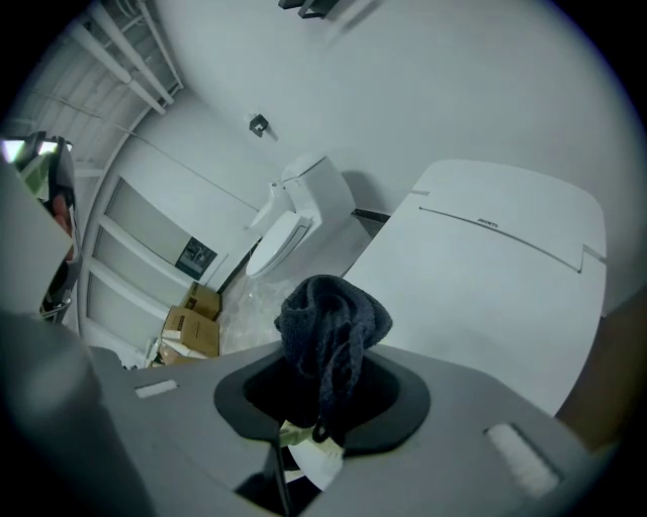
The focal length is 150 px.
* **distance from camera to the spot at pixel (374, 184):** 75.1 cm.
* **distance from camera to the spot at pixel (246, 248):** 234.2 cm.
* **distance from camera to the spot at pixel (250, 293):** 170.5 cm.
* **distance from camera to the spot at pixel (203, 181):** 164.7 cm.
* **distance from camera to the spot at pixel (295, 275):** 88.6 cm.
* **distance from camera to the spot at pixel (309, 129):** 71.6 cm.
